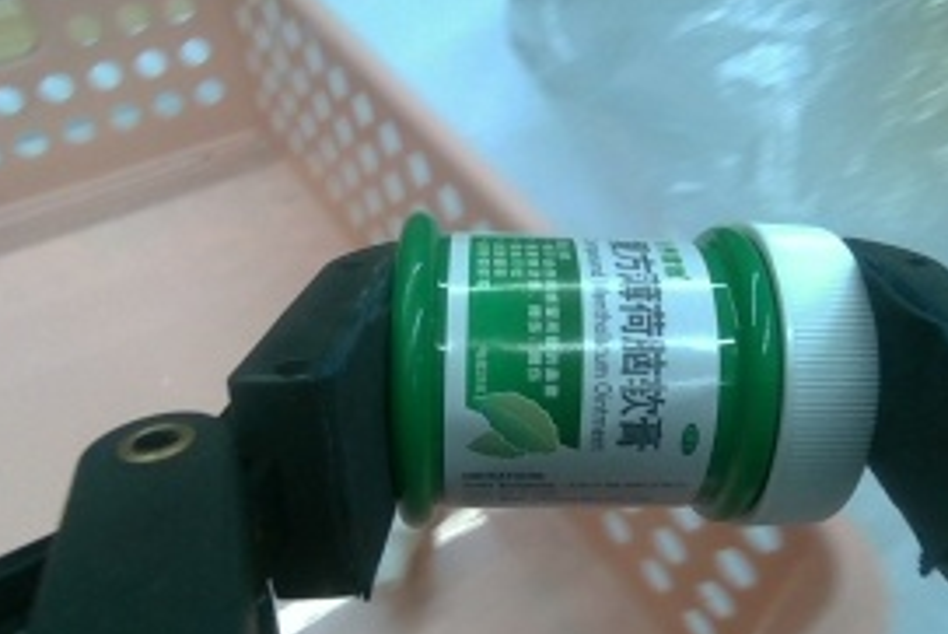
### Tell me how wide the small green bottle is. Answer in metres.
~0.029 m.

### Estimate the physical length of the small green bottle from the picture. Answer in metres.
~0.051 m.

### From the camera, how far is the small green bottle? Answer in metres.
~0.077 m.

